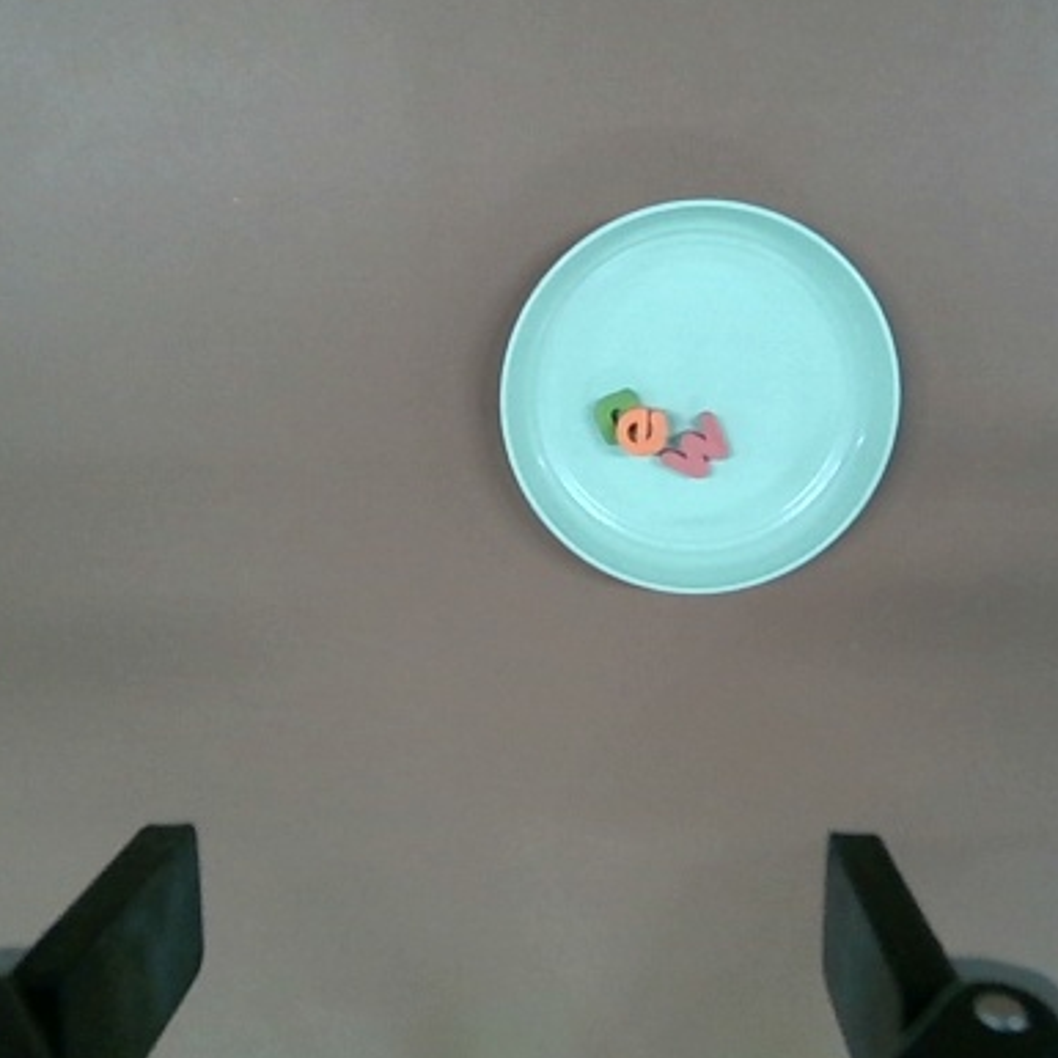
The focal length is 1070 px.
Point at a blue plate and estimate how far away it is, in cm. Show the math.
Position in the image: (715, 306)
Opposite edges: (501, 397), (899, 397)
Apparent size = 899 - 501 = 398 px
Real size ≈ 19.8 cm
Distance = focal length × real size / apparent size = 1070 × 19.8 / 398 = 53.2 cm
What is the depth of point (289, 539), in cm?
57.5
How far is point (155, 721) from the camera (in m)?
0.602
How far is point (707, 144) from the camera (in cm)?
52.2
